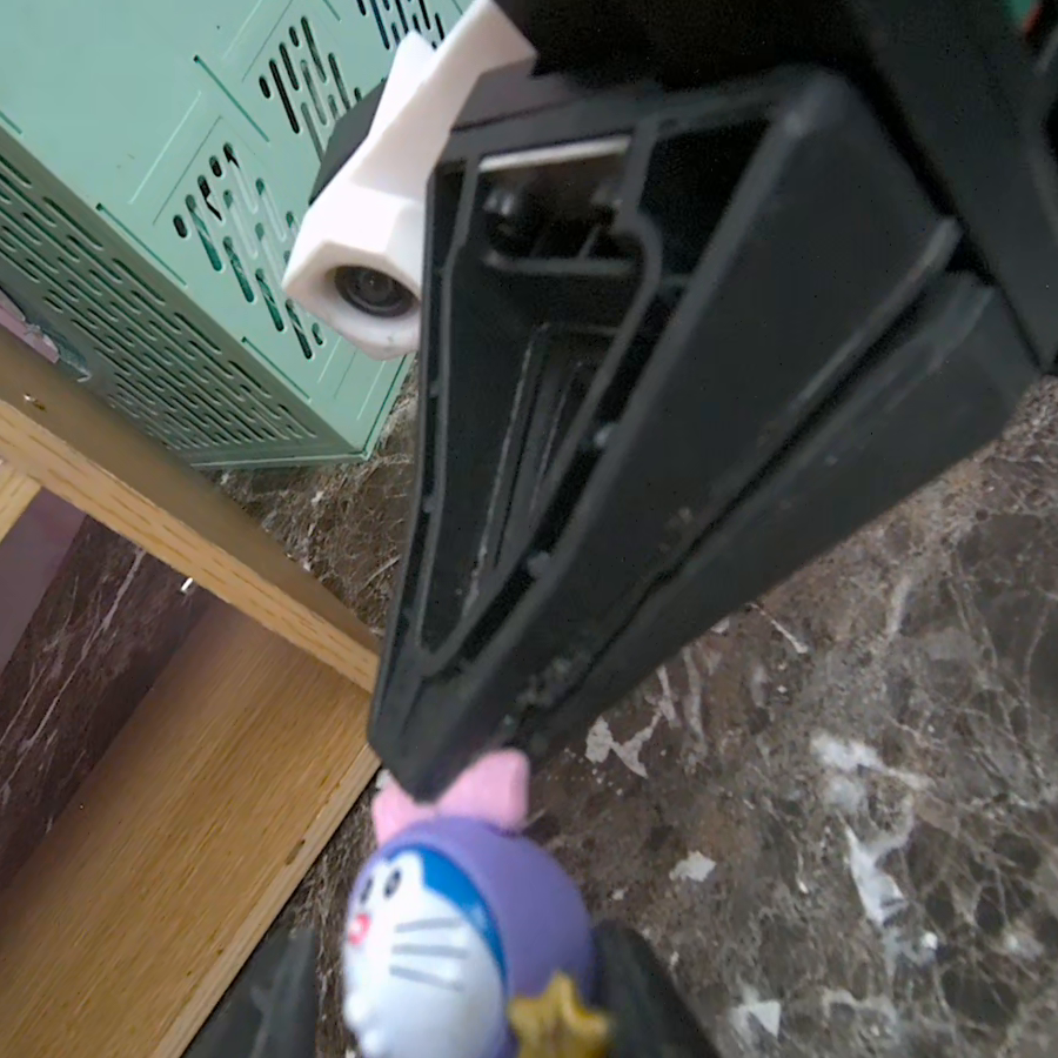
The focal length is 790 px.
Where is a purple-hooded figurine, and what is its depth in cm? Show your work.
Position in the image: (470, 923)
Endpoints: (344, 996), (590, 988)
Apparent span = sqrt((590 - 344)^2 + (996 - 988)^2) = 246 px
Physical span ≈ 2.5 cm
Distance from the camera = focal length * physical span / apparent span = 790 * 2.5 / 246 = 8.0 cm
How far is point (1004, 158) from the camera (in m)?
0.070
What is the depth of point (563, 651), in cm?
8.8
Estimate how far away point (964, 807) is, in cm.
18.7
